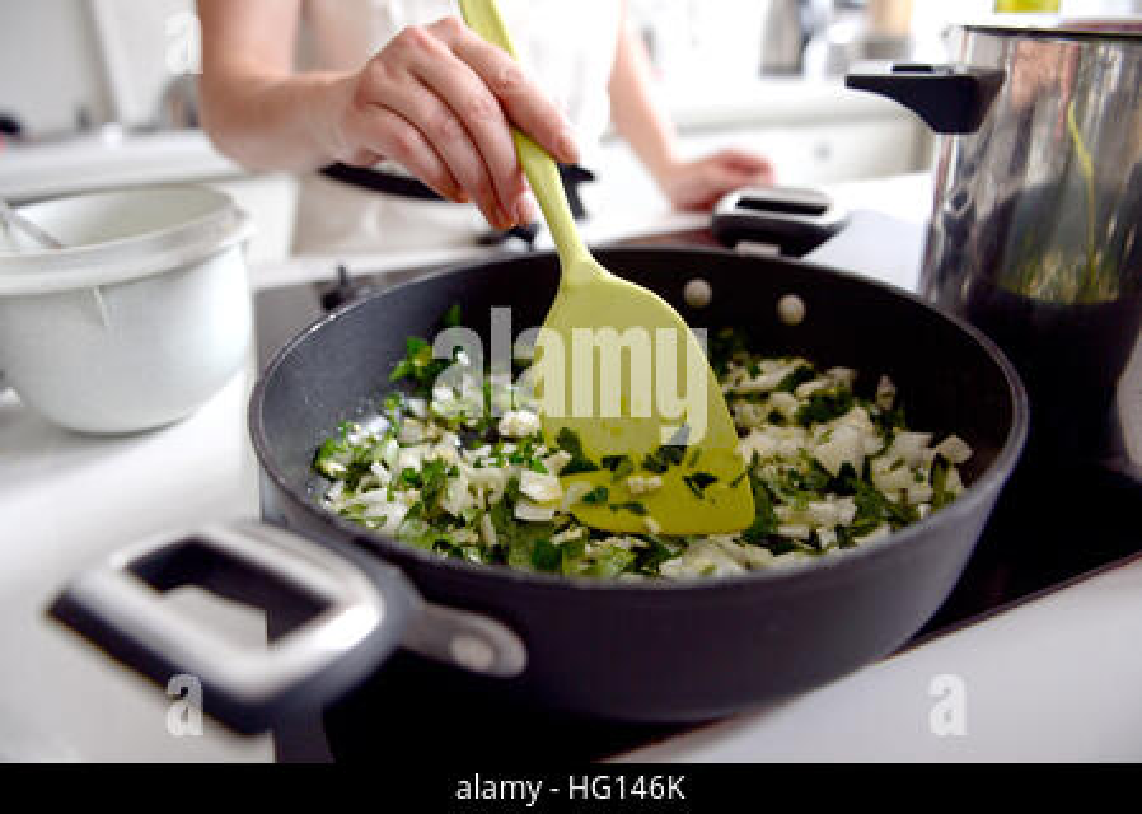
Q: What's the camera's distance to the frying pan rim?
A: around 38.2 centimetres
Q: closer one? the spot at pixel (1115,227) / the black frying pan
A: the black frying pan
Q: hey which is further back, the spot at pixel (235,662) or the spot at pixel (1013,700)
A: the spot at pixel (1013,700)
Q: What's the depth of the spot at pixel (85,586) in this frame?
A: around 36.6 centimetres
